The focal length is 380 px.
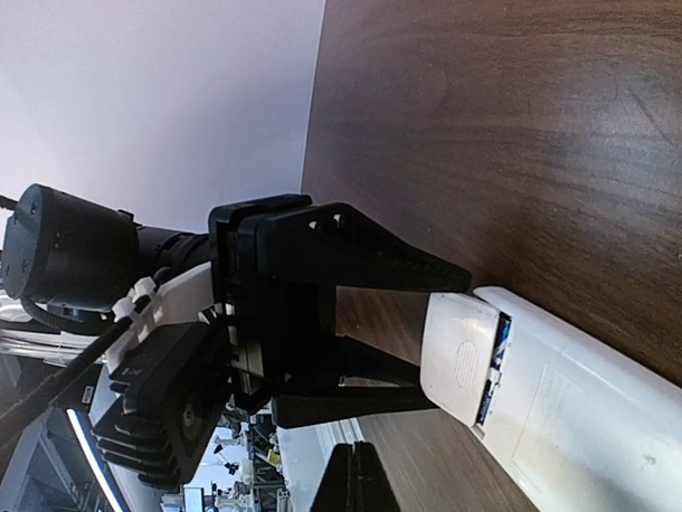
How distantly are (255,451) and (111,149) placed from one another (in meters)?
3.382

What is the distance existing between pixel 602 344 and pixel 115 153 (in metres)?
0.711

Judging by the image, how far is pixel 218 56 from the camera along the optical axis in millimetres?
546

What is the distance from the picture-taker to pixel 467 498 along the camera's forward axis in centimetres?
14.7

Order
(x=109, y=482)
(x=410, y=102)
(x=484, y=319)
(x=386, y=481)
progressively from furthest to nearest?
(x=109, y=482)
(x=410, y=102)
(x=484, y=319)
(x=386, y=481)

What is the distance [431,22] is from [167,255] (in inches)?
7.93

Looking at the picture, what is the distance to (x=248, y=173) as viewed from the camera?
641mm

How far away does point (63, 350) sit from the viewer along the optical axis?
67.9cm

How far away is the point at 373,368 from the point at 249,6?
23.65 inches

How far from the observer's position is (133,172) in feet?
1.960

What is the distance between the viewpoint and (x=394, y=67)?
0.826 ft

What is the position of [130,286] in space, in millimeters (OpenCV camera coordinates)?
(-106, 15, 170)

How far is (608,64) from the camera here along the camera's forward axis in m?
0.085

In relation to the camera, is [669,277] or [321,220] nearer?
[669,277]

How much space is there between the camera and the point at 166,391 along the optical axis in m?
0.088

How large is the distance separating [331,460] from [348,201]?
29.4 centimetres

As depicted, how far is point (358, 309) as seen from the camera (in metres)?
0.320

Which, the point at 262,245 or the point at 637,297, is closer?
the point at 637,297

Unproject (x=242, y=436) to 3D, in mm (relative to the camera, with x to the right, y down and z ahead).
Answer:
(-957, 1734, 3289)

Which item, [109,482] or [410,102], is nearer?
[410,102]

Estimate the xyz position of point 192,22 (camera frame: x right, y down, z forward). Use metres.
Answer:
(-0.247, -0.385, 0.514)

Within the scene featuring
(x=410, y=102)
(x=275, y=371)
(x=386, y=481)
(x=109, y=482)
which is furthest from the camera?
(x=109, y=482)

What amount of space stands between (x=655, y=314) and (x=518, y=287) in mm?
60
